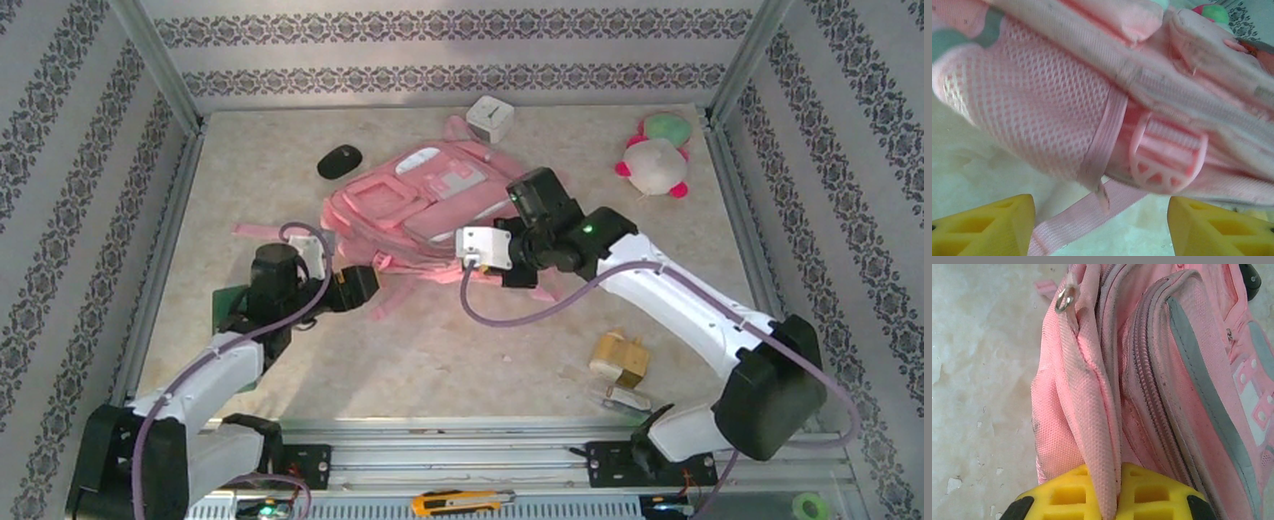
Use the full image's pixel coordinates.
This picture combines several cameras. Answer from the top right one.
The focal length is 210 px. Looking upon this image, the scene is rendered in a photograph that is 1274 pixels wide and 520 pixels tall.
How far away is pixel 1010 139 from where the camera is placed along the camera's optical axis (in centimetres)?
8.4

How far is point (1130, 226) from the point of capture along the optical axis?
233 mm

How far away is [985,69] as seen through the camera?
0.082 meters

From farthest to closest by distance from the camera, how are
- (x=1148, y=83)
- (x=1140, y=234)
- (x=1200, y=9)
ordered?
(x=1200, y=9)
(x=1140, y=234)
(x=1148, y=83)

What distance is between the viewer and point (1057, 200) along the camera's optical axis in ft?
0.629

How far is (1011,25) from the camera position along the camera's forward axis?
9.2cm

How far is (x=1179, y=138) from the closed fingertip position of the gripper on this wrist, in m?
0.047

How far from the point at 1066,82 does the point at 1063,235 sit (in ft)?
0.440

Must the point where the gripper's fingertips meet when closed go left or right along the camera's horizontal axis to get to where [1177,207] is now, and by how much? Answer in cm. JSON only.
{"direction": "right", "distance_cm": 3.0}

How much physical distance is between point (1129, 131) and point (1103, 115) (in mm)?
15

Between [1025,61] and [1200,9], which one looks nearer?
[1025,61]

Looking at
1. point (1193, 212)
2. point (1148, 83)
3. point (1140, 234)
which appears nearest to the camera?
point (1193, 212)

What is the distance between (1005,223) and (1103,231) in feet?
0.536

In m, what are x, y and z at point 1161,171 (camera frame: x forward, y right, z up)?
(0.094, 0.028, -0.019)

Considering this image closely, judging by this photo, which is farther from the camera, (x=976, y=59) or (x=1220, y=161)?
(x=1220, y=161)

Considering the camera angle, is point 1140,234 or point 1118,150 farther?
point 1140,234

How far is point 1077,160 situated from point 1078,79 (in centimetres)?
3.5

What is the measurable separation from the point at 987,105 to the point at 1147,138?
0.068 m

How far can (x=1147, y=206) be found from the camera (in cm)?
25.9

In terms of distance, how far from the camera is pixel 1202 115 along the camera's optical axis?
0.315ft

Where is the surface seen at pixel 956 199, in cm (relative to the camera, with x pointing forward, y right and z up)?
(14.6, -10.1, -4.9)

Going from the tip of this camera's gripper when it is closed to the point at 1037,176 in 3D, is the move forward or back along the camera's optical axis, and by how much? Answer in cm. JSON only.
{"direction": "forward", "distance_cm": 9.4}

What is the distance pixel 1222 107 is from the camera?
0.322ft

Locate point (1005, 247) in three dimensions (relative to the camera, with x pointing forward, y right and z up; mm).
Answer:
(68, -31, -38)

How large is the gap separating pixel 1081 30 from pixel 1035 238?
6.01 inches

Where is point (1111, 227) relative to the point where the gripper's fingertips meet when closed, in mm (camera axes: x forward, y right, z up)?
(123, 11, -67)

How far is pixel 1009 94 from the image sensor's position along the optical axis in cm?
8.5
